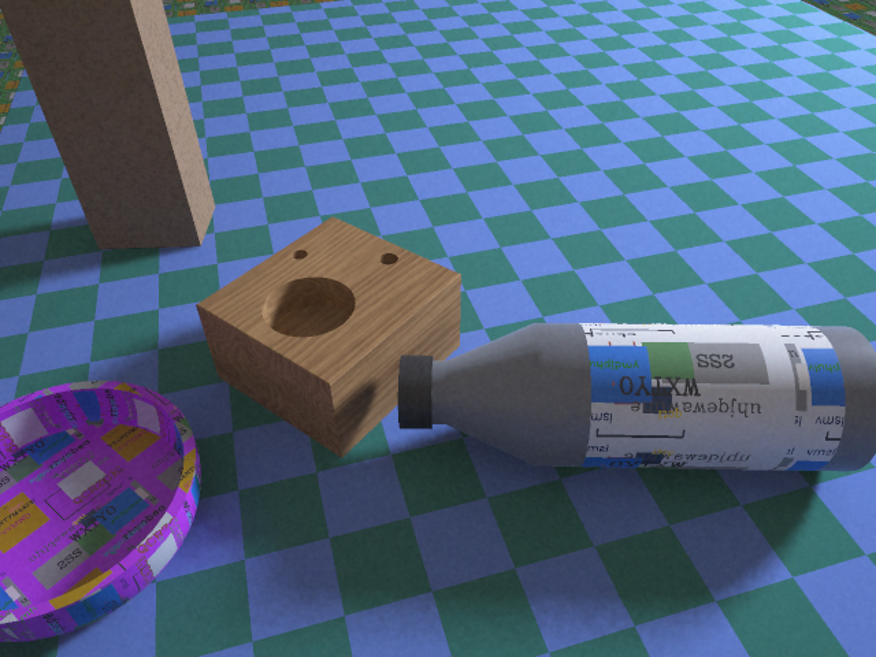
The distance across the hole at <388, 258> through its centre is 1 centimeter.
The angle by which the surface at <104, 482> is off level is 0 degrees.
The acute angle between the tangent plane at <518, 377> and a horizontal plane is 36 degrees.
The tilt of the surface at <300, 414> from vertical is 0 degrees.
